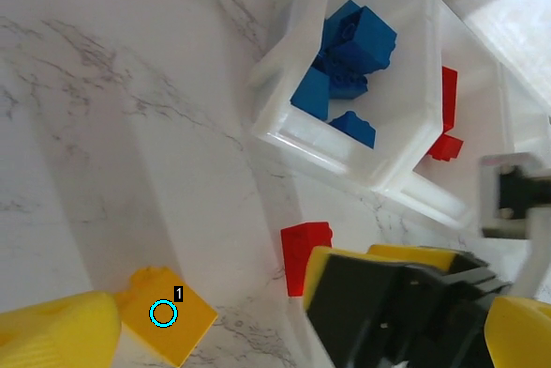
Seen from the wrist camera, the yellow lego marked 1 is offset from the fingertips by 7cm left.
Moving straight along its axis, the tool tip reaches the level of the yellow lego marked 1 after 6cm.
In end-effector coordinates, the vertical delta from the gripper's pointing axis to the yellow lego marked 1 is 6cm down.
